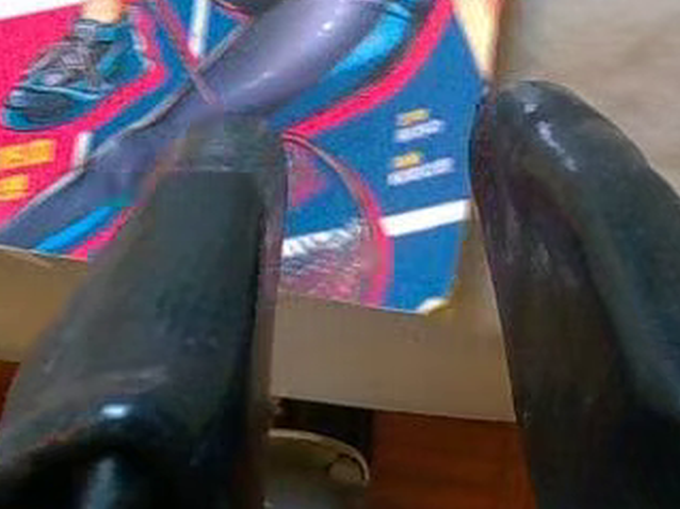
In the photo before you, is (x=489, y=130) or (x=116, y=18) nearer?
(x=489, y=130)

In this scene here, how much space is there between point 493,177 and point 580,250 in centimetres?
2.6

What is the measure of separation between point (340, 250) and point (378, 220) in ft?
0.040

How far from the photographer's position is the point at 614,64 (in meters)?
0.214

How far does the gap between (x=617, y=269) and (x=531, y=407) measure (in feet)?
0.068

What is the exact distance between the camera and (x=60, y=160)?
0.221 m

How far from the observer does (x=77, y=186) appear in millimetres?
221

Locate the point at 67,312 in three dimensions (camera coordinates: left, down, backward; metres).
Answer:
(0.021, 0.004, -0.065)

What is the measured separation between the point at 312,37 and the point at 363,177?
39 mm

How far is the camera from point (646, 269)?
0.211ft

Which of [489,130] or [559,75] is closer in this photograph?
[489,130]

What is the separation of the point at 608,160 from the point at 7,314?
0.700ft

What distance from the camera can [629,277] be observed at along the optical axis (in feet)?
0.210

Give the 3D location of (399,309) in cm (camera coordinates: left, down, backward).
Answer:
(-1.4, 1.4, -21.4)

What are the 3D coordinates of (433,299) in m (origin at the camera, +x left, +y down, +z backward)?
(-0.023, 0.011, -0.214)

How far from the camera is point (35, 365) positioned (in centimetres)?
6.4

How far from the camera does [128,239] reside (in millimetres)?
69

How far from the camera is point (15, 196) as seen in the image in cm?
22.2

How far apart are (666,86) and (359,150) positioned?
8.0cm

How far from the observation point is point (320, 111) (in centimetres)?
21.6

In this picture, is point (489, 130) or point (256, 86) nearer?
point (489, 130)
